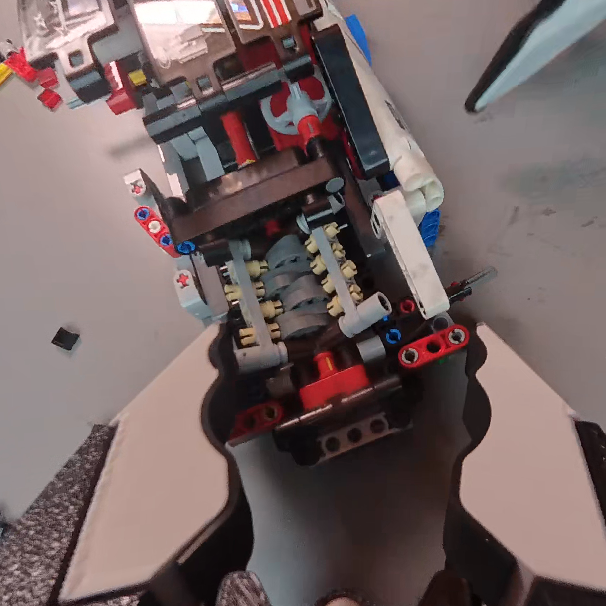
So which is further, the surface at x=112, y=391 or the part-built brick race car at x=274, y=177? The surface at x=112, y=391
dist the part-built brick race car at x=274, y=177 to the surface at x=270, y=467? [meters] 0.100 meters
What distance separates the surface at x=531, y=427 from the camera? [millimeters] 79 millimeters
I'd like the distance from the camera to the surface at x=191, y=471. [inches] 3.0 inches
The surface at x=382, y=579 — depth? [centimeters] 12.2 centimeters
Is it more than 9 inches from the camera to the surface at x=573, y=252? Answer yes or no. No
